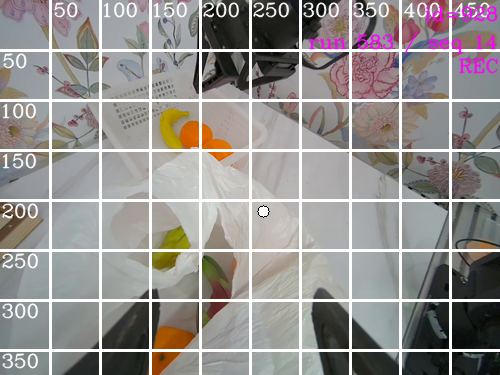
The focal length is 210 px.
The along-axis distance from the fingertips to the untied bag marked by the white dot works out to 17.2 centimeters.
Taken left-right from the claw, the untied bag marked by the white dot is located 3.9 centimeters to the right.
